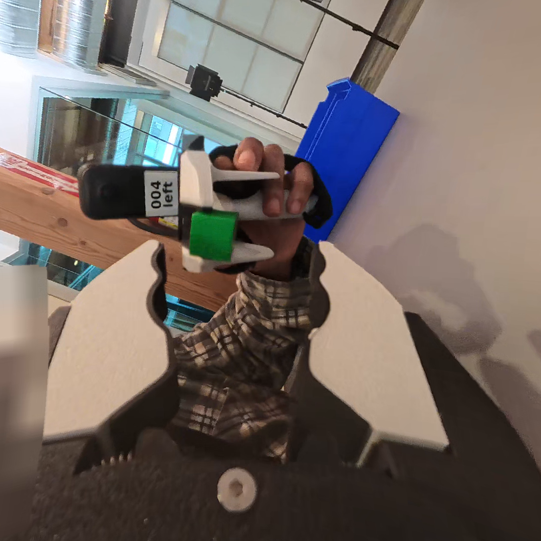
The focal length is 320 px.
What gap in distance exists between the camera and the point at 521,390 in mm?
205

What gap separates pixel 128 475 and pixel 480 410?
6.8cm

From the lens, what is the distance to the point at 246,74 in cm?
467.1

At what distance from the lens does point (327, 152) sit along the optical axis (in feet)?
1.803

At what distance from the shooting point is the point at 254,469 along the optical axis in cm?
5.2

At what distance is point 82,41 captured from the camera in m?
2.692

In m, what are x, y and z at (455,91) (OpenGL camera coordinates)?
(0.214, 0.213, -0.404)

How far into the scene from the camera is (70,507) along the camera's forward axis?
0.044 metres

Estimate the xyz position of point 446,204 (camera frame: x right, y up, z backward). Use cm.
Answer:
(16.8, 6.6, -33.7)

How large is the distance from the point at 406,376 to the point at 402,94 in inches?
23.96

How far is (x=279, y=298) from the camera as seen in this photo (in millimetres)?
350

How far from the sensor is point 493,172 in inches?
11.61

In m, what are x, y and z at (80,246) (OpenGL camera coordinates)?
(-0.562, 0.073, -0.885)

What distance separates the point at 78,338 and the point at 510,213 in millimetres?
297

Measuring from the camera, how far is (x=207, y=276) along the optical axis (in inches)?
36.60

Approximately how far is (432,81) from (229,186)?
413mm
